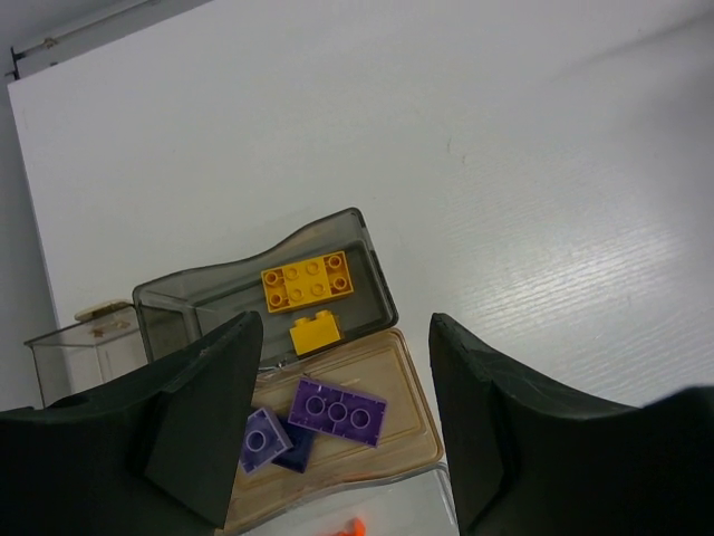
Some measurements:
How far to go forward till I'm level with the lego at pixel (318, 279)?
11.5 cm.
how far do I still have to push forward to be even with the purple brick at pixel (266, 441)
1.3 cm.
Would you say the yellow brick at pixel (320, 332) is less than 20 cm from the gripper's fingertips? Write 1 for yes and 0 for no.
1
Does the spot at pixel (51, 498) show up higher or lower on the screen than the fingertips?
Lower.
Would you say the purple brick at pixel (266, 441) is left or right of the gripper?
Left.
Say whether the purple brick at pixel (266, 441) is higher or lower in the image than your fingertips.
Lower.
